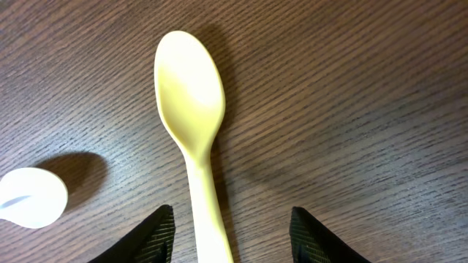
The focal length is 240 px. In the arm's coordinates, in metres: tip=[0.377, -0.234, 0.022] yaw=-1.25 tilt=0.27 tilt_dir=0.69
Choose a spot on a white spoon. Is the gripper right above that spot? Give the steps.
White spoon: pixel (33, 188)
Where the gripper would land: (238, 184)
Offset right in the picture ≈ -0.120 m
Offset up in the picture ≈ -0.008 m
Picture right, in the arm's axes = (cos(yaw), sin(yaw)) = (cos(-1.25), sin(-1.25)) = (0.315, -0.949)
Picture up, in the arm's axes = (-sin(yaw), cos(yaw)) = (0.949, 0.315)
Move = offset right · picture right + offset up · picture up = -0.120 · (0.315, -0.949) + (-0.008) · (0.949, 0.315) = (-0.045, 0.111) m
Goal = tip + move = (0.377, -0.234) + (-0.045, 0.111) = (0.332, -0.123) m
Length of the move = √((-0.045)² + 0.111²) = 0.120 m
Lined up (within 0.02 m)? 0.120 ≥ 0.02, so no
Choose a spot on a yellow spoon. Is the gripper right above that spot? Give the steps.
Yellow spoon: pixel (187, 80)
Where the gripper would land: (238, 184)
Offset right in the picture ≈ -0.025 m
Offset up in the picture ≈ 0.054 m
Picture right, in the arm's axes = (cos(yaw), sin(yaw)) = (cos(-1.25), sin(-1.25)) = (0.315, -0.949)
Picture up, in the arm's axes = (-sin(yaw), cos(yaw)) = (0.949, 0.315)
Move = offset right · picture right + offset up · picture up = -0.025 · (0.315, -0.949) + 0.054 · (0.949, 0.315) = (0.043, 0.041) m
Goal = tip + move = (0.377, -0.234) + (0.043, 0.041) = (0.420, -0.193) m
Length of the move = √(0.043² + 0.041²) = 0.059 m
Lined up (within 0.02 m)? 0.059 ≥ 0.02, so no
